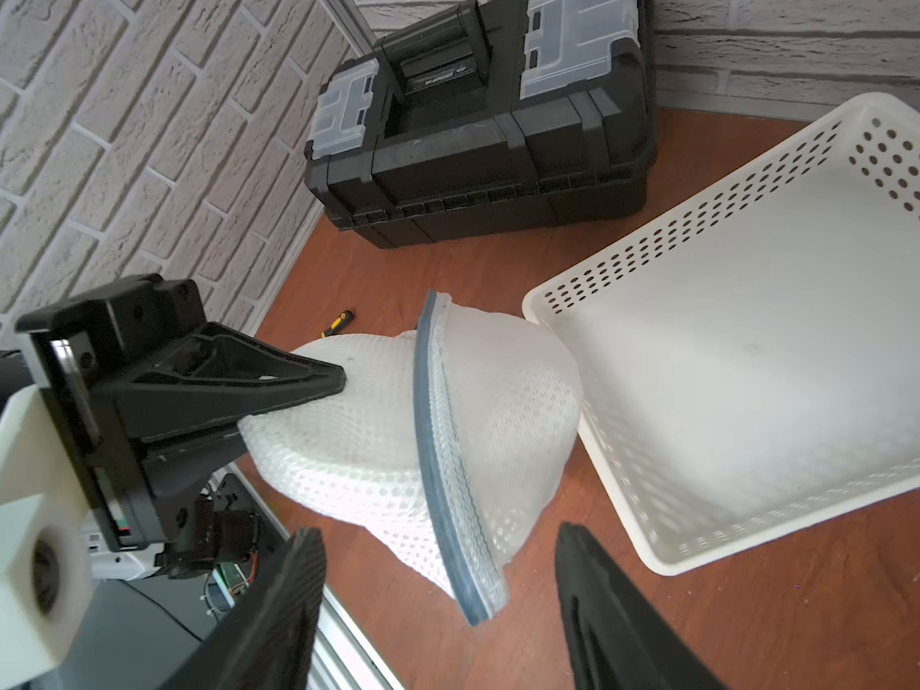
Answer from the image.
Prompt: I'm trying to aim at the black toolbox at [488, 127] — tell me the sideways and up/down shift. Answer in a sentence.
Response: Correction is 4.3 centimetres to the right and 6.8 centimetres up.

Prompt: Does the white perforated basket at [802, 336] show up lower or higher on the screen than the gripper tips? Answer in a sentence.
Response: In the frame, the white perforated basket at [802, 336] appears higher than the gripper tips.

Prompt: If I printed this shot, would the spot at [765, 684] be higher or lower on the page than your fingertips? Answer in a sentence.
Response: The spot at [765, 684] is lower in the shot.

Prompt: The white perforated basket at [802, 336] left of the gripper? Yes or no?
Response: no

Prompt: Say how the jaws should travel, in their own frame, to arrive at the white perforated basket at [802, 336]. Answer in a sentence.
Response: In the end effector's frame, the offset from the fingertips to the white perforated basket at [802, 336] is 32.9 centimetres to the right, 9.1 centimetres down and 26.8 centimetres forward.

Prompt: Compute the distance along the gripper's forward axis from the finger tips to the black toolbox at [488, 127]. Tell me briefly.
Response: 38.0 centimetres in the pointing direction.

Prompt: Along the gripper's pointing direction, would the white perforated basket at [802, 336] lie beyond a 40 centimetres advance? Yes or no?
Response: no

